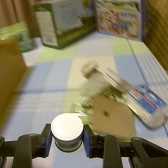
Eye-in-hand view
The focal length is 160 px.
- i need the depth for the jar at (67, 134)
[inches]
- Around 4.7in.
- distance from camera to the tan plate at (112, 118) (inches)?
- Its depth is about 11.4in.
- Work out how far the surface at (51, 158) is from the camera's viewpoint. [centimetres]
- 25.8cm.
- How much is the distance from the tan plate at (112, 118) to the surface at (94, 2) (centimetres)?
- I'd say 61.5cm.
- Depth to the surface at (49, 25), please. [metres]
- It's 0.578m away.
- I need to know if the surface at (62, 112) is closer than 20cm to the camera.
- no
